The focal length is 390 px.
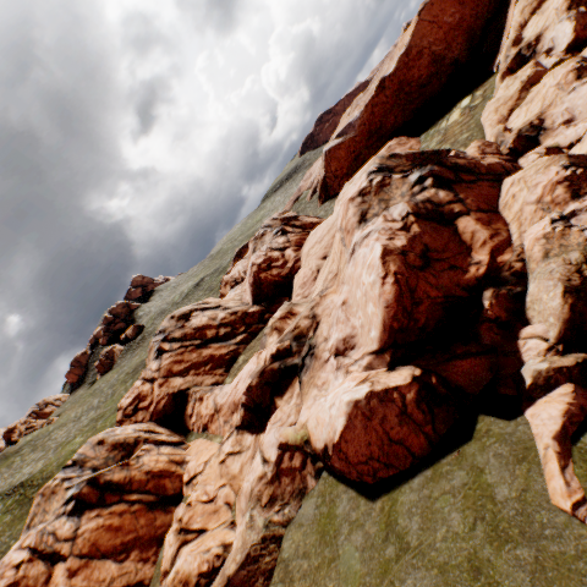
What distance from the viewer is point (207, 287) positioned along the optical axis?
72197 millimetres

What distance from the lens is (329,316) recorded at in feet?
76.1

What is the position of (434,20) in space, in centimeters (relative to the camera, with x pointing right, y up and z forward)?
(1740, 3366, 4693)

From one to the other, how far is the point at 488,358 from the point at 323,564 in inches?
373

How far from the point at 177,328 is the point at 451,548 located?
32437mm

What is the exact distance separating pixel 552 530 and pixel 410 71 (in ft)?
169

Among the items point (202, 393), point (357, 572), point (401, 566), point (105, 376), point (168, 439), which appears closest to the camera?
point (401, 566)

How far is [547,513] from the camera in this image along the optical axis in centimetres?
1012

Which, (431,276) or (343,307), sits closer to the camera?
(431,276)

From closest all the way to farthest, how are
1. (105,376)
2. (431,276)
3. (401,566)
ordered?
(401,566), (431,276), (105,376)

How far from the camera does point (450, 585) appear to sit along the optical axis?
10679 millimetres

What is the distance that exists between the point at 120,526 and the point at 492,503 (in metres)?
20.7

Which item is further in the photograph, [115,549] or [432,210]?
[115,549]

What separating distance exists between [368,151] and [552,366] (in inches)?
1838

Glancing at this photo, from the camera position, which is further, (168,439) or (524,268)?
(168,439)

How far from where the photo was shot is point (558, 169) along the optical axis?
49.6ft

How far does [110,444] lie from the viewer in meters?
28.7

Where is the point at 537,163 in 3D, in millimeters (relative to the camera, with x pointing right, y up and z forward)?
(10490, 5622, 16460)

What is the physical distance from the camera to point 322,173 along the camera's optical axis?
55.8 metres

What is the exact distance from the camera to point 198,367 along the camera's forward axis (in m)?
35.8

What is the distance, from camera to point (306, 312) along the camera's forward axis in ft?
82.4

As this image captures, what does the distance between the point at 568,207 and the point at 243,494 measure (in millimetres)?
19174

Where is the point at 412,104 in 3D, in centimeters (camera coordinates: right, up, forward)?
(1591, 2522, 5113)
